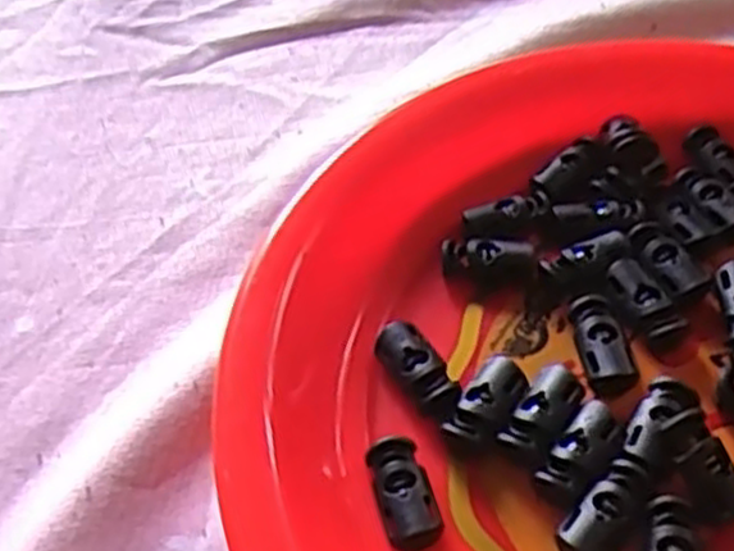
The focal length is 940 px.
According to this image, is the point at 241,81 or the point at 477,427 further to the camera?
the point at 241,81

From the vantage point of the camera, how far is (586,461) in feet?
0.766

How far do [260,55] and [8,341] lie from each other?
0.469 feet

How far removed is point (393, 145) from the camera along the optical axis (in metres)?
0.291

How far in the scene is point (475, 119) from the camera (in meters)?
0.303

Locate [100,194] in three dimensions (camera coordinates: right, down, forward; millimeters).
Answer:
(-88, -27, 310)

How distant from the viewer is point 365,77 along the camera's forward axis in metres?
0.347

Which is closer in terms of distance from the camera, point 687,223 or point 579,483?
point 579,483

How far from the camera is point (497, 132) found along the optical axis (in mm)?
306

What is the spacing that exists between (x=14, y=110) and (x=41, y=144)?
0.84 inches

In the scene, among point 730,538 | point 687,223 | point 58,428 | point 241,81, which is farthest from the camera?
point 241,81

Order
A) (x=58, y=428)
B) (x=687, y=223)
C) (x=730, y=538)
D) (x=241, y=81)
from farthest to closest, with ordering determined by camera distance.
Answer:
(x=241, y=81) → (x=687, y=223) → (x=58, y=428) → (x=730, y=538)

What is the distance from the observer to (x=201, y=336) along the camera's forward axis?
0.889 feet

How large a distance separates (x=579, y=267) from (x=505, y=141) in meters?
0.053

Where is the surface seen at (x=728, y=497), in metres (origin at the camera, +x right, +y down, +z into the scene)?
(0.086, 0.053, 0.226)

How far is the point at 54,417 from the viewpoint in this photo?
0.849ft

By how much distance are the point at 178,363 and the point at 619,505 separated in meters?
0.124

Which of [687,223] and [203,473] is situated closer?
[203,473]

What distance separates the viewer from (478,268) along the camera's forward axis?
282 millimetres

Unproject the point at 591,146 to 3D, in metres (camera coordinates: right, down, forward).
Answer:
(0.074, -0.042, 0.308)

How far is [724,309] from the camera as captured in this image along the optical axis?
0.862 ft

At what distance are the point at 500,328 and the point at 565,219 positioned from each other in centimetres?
4.3

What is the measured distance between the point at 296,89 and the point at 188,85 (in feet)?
0.131
